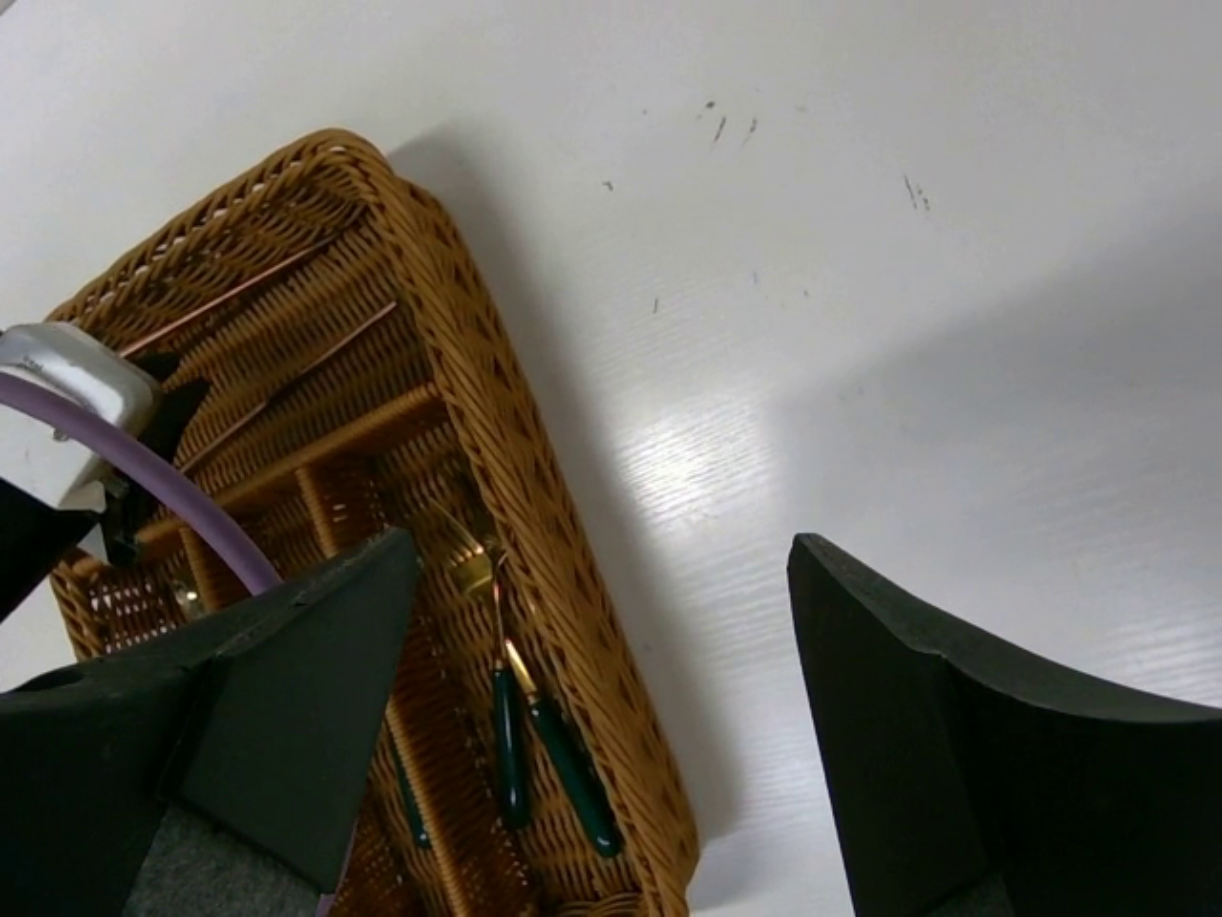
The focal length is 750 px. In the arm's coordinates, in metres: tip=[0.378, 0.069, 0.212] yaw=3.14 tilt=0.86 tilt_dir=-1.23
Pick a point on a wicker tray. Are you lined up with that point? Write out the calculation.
Wicker tray: pixel (422, 405)
Spot straight below the gripper: (778, 467)
Error right in the picture ≈ -0.144 m
Error up in the picture ≈ 0.027 m
Picture right, in the arm's axes = (cos(yaw), sin(yaw)) = (cos(3.14), sin(3.14)) = (-1.000, 0.002)
Picture up, in the arm's axes = (-sin(yaw), cos(yaw)) = (-0.002, -1.000)
Move = error right × picture right + error up × picture up = -0.144 × (-1.000, 0.002) + 0.027 × (-0.002, -1.000) = (0.144, -0.027) m
Goal = tip + move = (0.378, 0.069) + (0.144, -0.027) = (0.522, 0.042) m
Distance to move = √(0.144² + (-0.027)²) = 0.147 m
Lined up (within 0.02 m)? 0.147 ≥ 0.02, so no
